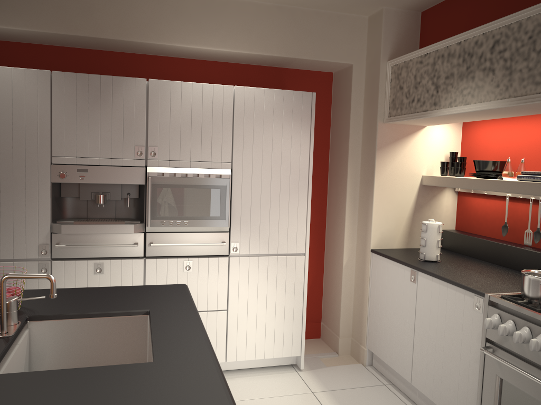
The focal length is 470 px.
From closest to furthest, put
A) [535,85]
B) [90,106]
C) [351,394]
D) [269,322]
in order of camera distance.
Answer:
[535,85] < [90,106] < [351,394] < [269,322]

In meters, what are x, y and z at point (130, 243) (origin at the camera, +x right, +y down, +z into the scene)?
(-1.01, 0.32, 3.38)

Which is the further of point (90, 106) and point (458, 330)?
point (90, 106)

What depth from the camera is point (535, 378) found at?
2249mm

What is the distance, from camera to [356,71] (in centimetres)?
407

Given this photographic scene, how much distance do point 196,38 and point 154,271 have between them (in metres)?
1.83

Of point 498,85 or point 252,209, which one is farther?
point 252,209

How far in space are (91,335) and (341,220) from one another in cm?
266

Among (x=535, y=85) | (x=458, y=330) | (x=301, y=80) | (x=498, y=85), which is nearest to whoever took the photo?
(x=535, y=85)

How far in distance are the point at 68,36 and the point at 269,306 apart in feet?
8.38

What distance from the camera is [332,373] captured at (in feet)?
12.6

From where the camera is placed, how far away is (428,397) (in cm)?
317

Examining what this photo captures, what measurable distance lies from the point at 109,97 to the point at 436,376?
2911mm

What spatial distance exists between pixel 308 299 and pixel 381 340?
99 cm

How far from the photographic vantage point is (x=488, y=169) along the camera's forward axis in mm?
3479

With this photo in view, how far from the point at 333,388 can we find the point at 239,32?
2895 millimetres

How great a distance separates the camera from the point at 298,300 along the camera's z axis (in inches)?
149

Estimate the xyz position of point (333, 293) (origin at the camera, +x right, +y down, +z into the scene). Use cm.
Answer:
(59, 89, 440)

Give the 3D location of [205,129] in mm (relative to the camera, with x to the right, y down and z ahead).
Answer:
(-482, -516, 3458)

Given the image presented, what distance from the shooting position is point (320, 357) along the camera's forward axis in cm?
418

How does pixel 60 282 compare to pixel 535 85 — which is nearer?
pixel 535 85

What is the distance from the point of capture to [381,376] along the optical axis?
3817 mm

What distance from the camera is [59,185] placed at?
11.0ft
